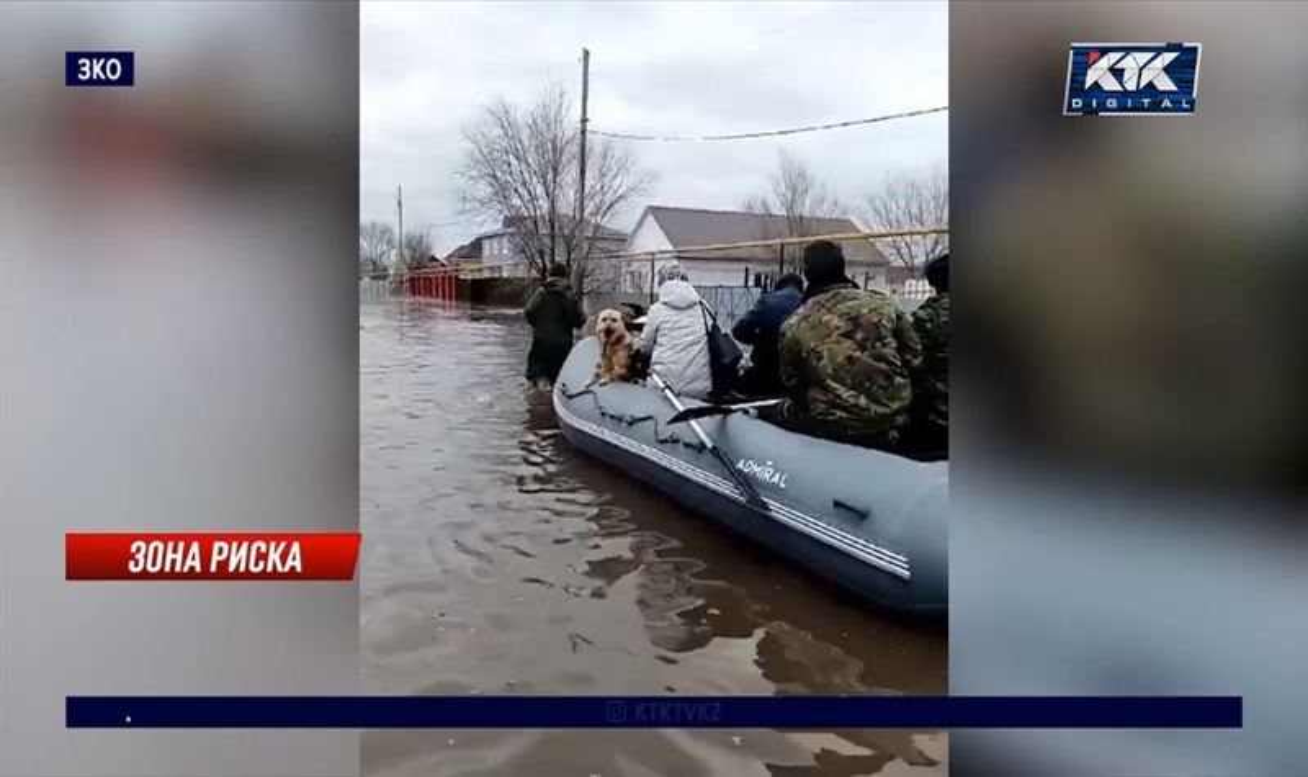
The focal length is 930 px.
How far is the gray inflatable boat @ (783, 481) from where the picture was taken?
approx. 485.0 cm
